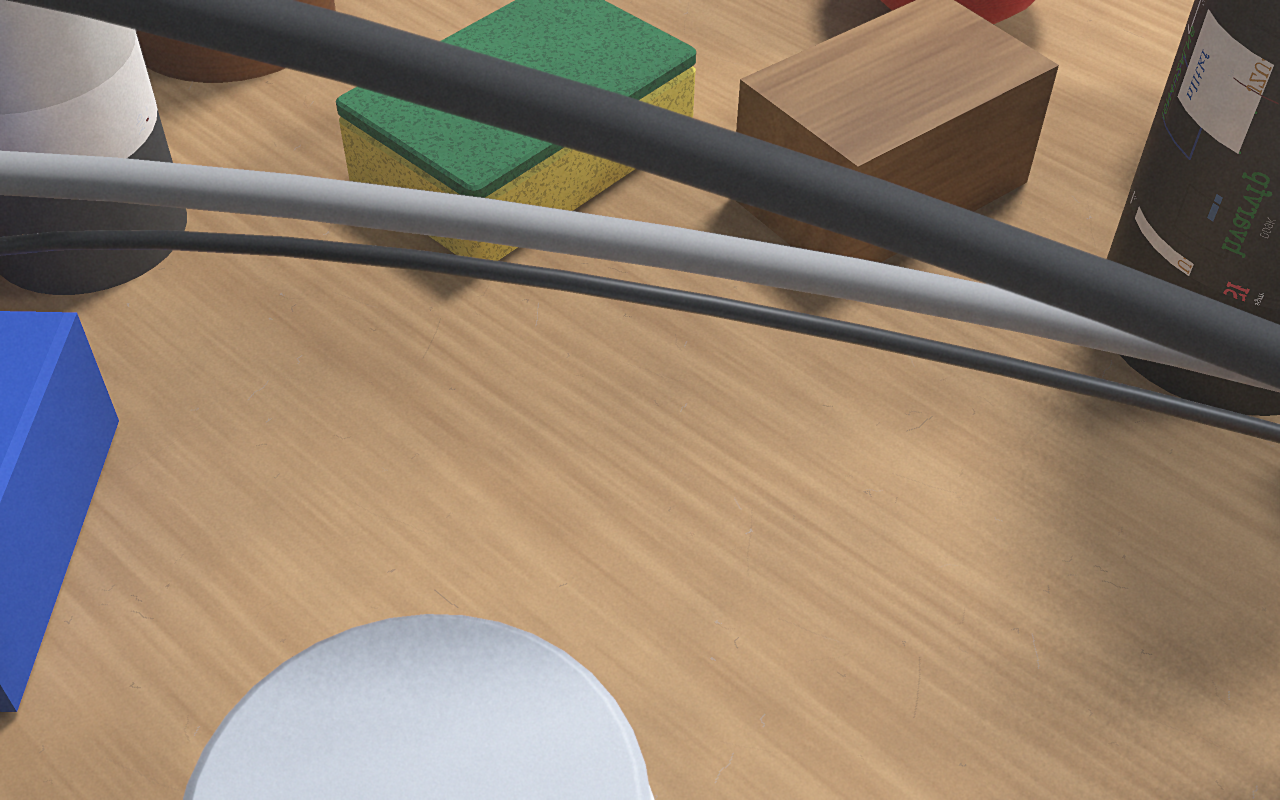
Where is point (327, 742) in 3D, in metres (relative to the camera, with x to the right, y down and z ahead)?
(-0.043, 0.047, 0.194)

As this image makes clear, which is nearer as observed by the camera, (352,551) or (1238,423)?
(1238,423)

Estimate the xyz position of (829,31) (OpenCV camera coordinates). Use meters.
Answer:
(0.070, -0.136, 0.522)

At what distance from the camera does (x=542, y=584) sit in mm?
355

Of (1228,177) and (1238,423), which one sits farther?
(1228,177)

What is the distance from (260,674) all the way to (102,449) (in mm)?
83

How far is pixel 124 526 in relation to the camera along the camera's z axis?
1.198 feet

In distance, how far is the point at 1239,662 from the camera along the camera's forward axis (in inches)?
13.46

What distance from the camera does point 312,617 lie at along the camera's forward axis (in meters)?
0.35

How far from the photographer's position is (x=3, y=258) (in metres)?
0.42

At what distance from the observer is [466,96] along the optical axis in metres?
0.18

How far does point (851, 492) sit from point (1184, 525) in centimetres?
8.6

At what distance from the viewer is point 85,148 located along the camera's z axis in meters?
0.39

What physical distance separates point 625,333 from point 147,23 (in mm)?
244

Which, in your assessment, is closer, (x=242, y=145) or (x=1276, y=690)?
(x=1276, y=690)

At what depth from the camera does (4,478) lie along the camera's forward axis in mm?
319

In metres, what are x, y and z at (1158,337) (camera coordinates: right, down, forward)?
(0.072, -0.009, 0.198)

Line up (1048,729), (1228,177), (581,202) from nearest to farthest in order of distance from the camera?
(1048,729) → (1228,177) → (581,202)

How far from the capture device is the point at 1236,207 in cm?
35.4

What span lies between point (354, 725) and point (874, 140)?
263 millimetres

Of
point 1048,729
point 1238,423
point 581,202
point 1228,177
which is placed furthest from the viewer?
point 581,202

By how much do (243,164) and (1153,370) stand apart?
11.45 inches

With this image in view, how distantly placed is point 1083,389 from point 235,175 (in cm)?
14.0
